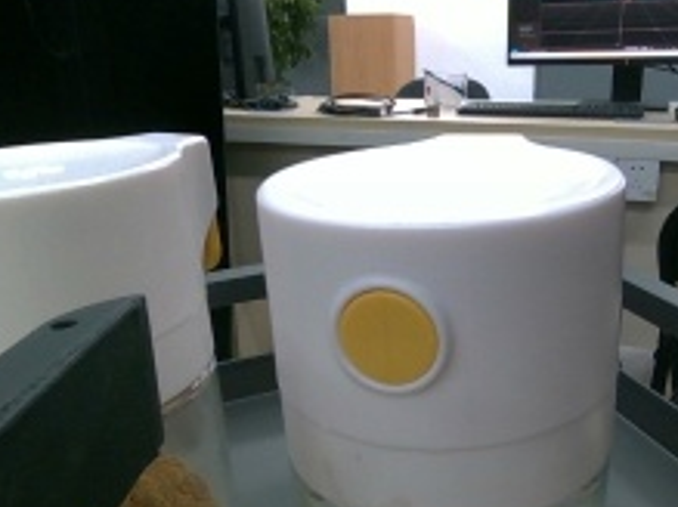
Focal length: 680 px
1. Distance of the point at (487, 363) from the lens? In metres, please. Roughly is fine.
0.10 metres.
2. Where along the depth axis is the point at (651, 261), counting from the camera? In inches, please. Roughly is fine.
54 inches.
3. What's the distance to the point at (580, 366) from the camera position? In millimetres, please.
108 millimetres.
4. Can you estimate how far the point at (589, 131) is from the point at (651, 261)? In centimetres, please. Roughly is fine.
31 centimetres.
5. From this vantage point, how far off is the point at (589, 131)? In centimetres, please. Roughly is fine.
139 centimetres.
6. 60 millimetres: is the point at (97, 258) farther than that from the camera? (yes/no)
Yes.
